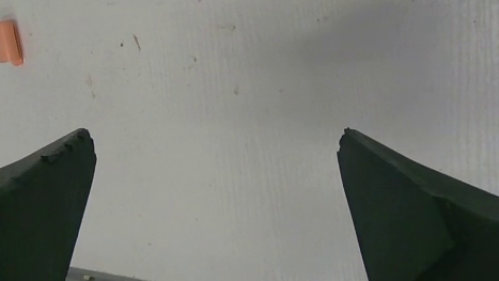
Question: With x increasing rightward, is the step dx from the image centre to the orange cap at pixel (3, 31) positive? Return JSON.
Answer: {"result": "no"}

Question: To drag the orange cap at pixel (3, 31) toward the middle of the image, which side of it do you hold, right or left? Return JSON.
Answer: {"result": "right"}

